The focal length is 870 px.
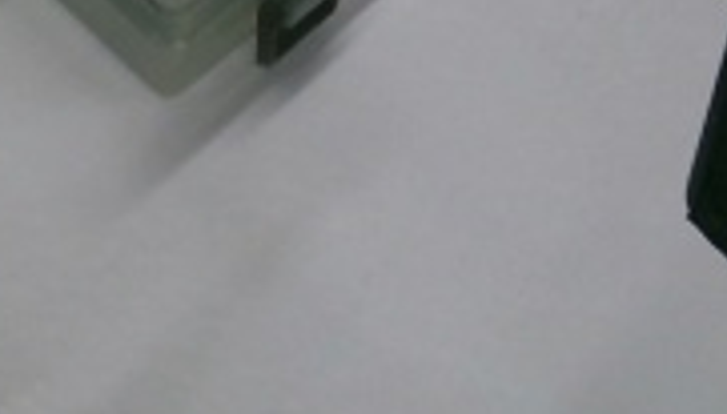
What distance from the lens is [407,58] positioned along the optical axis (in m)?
0.232

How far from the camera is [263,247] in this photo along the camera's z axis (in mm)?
204

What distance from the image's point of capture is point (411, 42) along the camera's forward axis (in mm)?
234

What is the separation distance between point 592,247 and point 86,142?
125 millimetres

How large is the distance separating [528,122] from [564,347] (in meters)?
0.057

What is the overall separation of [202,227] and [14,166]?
4.7 centimetres

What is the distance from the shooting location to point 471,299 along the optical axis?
21.2cm

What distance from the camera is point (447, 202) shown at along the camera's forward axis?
0.718ft

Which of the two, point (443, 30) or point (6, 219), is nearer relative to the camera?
point (6, 219)

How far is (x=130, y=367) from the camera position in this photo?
7.35 inches

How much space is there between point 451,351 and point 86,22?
0.388 feet

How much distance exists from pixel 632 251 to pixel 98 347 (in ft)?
0.422

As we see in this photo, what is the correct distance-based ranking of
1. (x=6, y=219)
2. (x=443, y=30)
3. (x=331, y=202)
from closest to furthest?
(x=6, y=219), (x=331, y=202), (x=443, y=30)

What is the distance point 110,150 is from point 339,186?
0.056 metres

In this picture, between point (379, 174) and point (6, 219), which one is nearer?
point (6, 219)

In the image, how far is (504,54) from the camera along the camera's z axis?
9.40 inches

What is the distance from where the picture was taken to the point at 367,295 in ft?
0.675

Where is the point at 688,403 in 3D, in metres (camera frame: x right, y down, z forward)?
(0.071, 0.043, 0.215)

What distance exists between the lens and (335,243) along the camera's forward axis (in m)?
0.208

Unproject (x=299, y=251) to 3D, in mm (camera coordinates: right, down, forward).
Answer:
(-16, 10, 206)

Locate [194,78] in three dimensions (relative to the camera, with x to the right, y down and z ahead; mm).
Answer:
(-41, -31, 208)

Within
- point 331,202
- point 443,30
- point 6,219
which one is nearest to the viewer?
point 6,219
